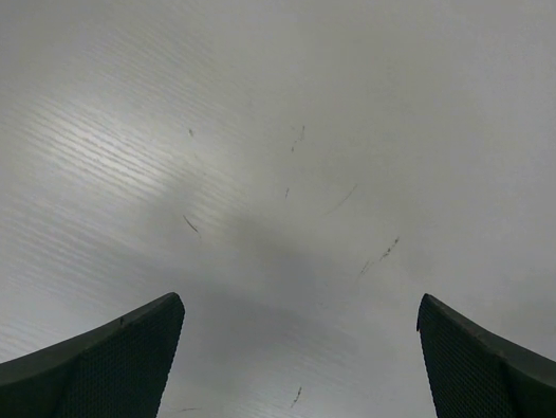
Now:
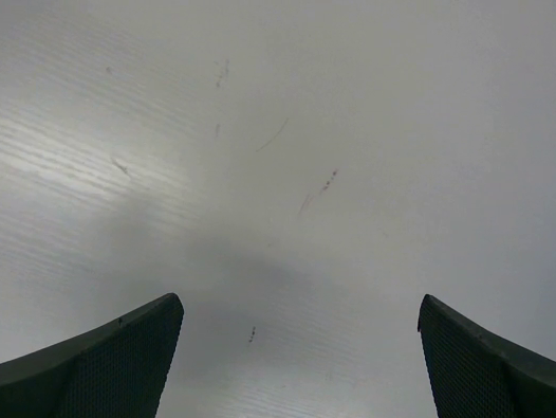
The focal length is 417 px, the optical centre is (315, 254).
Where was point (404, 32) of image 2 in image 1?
[483, 103]
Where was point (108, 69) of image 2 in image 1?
[191, 130]
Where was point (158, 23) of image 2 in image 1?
[243, 88]
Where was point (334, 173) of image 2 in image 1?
[397, 241]
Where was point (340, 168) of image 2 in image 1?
[403, 237]
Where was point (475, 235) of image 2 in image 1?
[531, 311]
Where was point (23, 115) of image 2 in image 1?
[109, 172]
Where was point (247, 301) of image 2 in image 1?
[297, 361]
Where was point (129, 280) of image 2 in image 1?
[187, 334]
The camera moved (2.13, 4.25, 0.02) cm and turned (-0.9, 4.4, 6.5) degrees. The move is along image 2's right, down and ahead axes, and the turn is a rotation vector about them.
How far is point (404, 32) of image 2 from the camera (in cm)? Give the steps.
Match in image 1: (483, 103)
Lens distortion: small
Corrected for the turn = (483, 103) rotated by (0.9, -4.4, -6.5) degrees = (430, 84)
Disparity in y = 84 - 32 = 52 px
Pixels from centre = 84 - 254 = -170 px
Depth = (focal length * move down - pixels from centre * move ahead) / disparity = (417 * 4.25 - (-170) * 0.02) / 52 = (1772.25 - (-3.4)) / 52 = 1775.65 / 52 = 34.1 cm
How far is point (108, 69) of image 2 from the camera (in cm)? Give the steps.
Match in image 1: (191, 130)
Lens distortion: small
Corrected for the turn = (191, 130) rotated by (0.9, -4.4, -6.5) degrees = (140, 136)
Disparity in y = 136 - 69 = 67 px
Pixels from centre = 136 - 254 = -118 px
Depth = (focal length * move down - pixels from centre * move ahead) / disparity = (417 * 4.25 - (-118) * 0.02) / 67 = (1772.25 - (-2.36)) / 67 = 1774.61 / 67 = 26.5 cm
